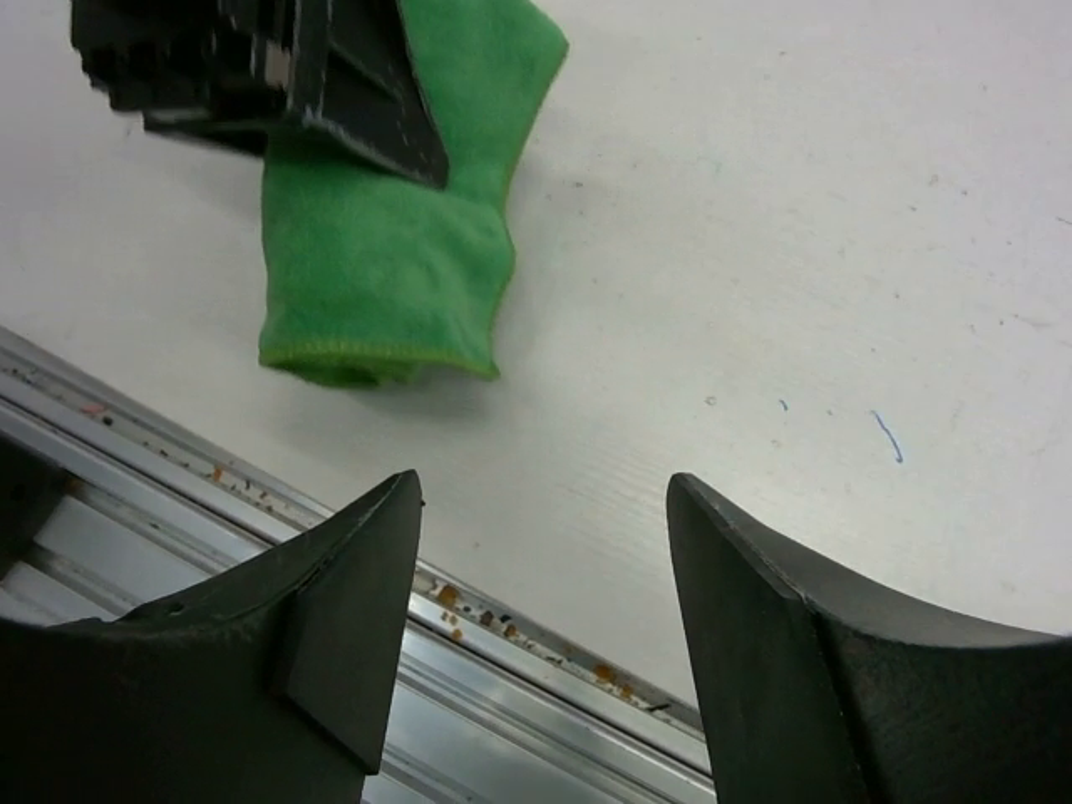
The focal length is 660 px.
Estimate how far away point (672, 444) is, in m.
0.277
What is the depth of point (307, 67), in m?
0.168
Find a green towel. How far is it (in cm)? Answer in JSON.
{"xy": [389, 268], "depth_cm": 21.2}
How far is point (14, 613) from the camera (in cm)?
26.0
